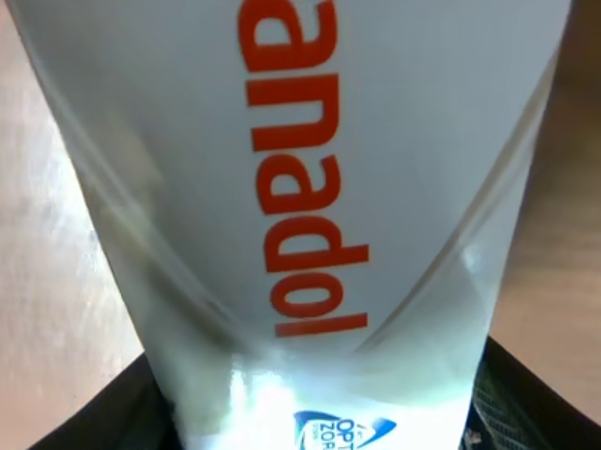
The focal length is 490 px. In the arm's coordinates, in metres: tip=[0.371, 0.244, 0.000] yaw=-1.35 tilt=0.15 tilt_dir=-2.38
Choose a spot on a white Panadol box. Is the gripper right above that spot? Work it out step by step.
White Panadol box: at (284, 144)
Going straight down, the gripper lands at: (306, 323)
Error right in the picture ≈ -0.004 m
Error up in the picture ≈ 0.054 m
Picture right, in the arm's axes = (cos(yaw), sin(yaw)) = (cos(-1.35), sin(-1.35)) = (0.219, -0.976)
Picture up, in the arm's axes = (-sin(yaw), cos(yaw)) = (0.976, 0.219)
Move = error right × picture right + error up × picture up = -0.004 × (0.219, -0.976) + 0.054 × (0.976, 0.219) = (0.052, 0.016) m
Target = tip + move = (0.371, 0.244) + (0.052, 0.016) = (0.423, 0.260) m
Length of the move = √(0.052² + 0.016²) = 0.054 m
Lined up (within 0.02 m)? 0.054 ≥ 0.02, so no
